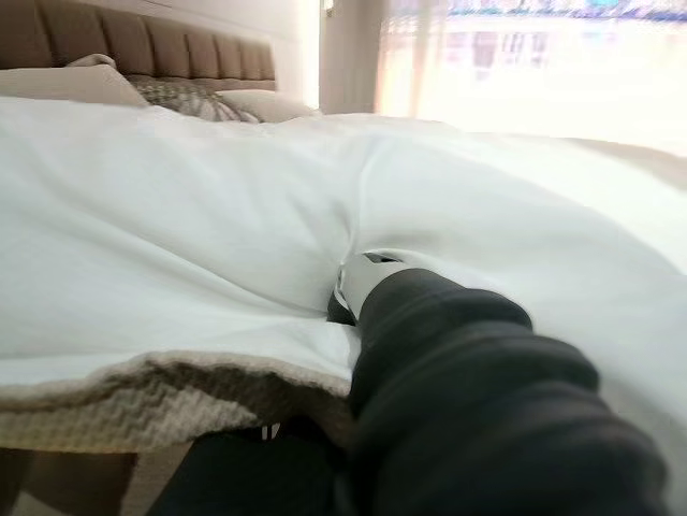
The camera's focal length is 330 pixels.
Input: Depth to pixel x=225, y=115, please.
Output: 48.4 in
